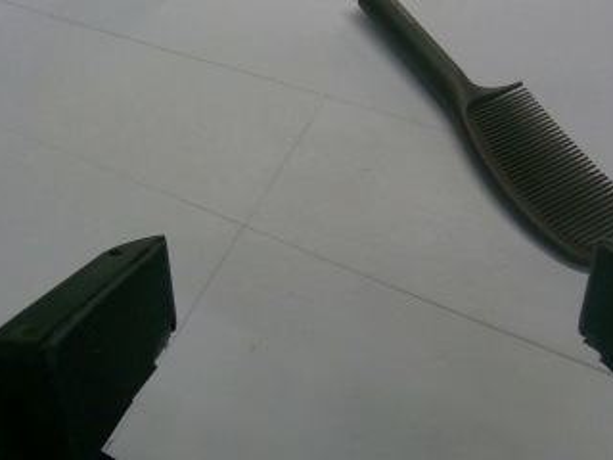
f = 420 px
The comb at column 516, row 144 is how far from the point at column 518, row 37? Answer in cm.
8.7 centimetres or so.
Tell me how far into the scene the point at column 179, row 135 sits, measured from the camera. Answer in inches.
Maybe 9.5 inches.
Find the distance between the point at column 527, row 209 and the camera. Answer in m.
About 0.188 metres.
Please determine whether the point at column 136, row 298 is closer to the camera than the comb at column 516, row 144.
Yes.
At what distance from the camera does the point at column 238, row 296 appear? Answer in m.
It's roughly 0.193 metres from the lens.
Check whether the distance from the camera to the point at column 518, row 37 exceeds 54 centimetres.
No.
